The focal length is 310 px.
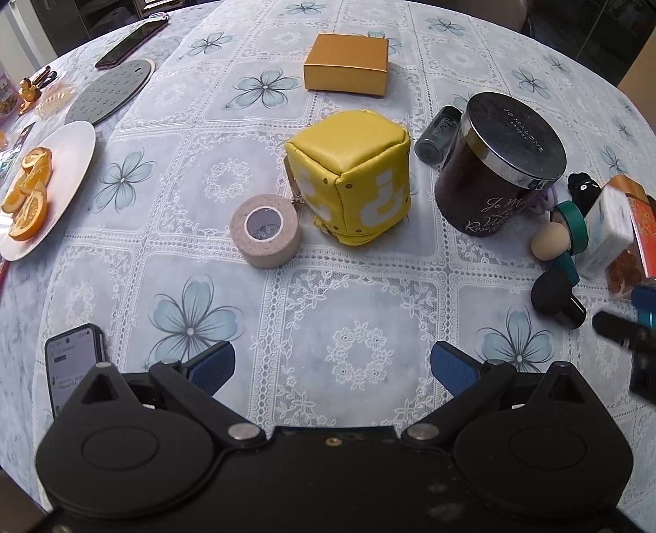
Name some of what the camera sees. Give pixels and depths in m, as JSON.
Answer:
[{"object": "yellow plush cube", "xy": [353, 181], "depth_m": 0.167}, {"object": "tape roll", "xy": [265, 230], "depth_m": 0.225}, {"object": "tablecloth", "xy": [361, 312], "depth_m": 0.220}, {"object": "dark candle jar", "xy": [497, 164], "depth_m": 0.161}, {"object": "beige sponge", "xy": [550, 242], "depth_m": 0.212}]

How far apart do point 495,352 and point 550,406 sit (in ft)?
0.554

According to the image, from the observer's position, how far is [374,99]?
0.978 feet

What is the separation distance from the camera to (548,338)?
0.703ft

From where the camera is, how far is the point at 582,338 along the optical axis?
21.4 centimetres

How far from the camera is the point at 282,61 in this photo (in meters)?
0.324

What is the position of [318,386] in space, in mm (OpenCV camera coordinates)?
(-12, 79, 202)

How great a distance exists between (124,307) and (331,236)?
186 mm

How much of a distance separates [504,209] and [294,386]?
0.195 meters

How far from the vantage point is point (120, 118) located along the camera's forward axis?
29.4 cm

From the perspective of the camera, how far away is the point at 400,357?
0.687ft

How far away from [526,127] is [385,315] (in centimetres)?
17.3

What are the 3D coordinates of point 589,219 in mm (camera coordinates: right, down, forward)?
(217, -44, 192)

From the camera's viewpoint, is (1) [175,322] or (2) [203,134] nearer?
(1) [175,322]

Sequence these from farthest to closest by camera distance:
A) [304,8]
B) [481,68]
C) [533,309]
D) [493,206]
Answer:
[304,8]
[481,68]
[533,309]
[493,206]

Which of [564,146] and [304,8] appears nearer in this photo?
[564,146]

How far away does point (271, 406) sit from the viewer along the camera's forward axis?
195 millimetres

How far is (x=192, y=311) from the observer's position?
0.709 ft
